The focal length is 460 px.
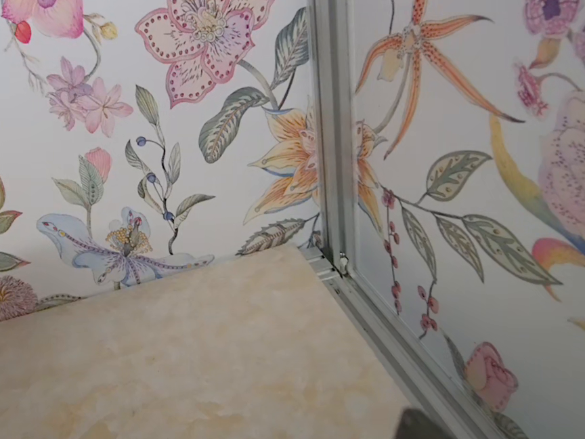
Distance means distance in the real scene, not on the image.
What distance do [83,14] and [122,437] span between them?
414 millimetres

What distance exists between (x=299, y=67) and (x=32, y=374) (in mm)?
474

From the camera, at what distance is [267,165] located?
0.615 meters

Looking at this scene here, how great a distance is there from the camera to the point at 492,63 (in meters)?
0.387

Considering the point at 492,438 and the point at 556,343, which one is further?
the point at 492,438

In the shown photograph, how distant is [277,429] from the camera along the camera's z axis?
438 mm

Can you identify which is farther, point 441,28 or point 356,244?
point 356,244

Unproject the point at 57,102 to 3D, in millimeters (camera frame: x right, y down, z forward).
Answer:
(-271, -127, 475)

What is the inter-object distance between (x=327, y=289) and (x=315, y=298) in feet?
0.065

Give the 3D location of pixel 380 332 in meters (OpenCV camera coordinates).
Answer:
(0.091, 0.117, 0.570)

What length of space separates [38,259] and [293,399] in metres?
0.353

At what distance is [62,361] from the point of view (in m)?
0.502

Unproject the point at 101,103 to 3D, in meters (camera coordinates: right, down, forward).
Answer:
(-0.225, -0.129, 0.496)

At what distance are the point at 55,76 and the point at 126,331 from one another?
0.987ft

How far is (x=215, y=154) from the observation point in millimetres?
580

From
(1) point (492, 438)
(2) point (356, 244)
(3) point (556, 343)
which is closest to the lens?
(3) point (556, 343)

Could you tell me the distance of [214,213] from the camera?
24.17 inches

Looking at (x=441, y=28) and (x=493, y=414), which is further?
(x=493, y=414)

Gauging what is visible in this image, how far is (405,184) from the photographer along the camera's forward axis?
21.13 inches

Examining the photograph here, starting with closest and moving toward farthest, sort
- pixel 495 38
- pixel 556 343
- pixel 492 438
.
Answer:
pixel 495 38 → pixel 556 343 → pixel 492 438

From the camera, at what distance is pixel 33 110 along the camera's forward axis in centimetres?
46.7

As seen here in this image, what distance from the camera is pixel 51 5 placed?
43.4 cm

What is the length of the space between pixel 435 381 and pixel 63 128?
47.5 cm
